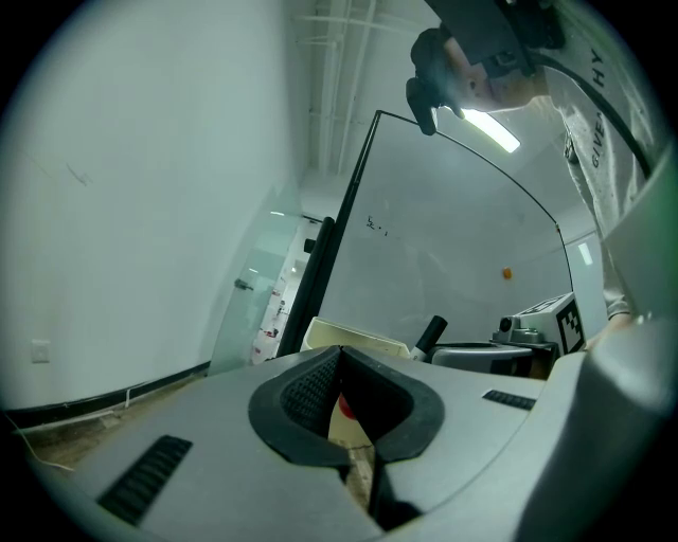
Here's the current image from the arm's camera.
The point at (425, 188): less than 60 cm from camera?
yes
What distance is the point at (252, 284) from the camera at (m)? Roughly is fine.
1.70 m
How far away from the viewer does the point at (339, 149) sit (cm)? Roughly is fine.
210 cm
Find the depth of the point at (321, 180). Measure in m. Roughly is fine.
2.55 m
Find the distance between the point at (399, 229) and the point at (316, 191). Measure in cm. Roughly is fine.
256 cm
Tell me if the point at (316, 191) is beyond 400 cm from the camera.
no
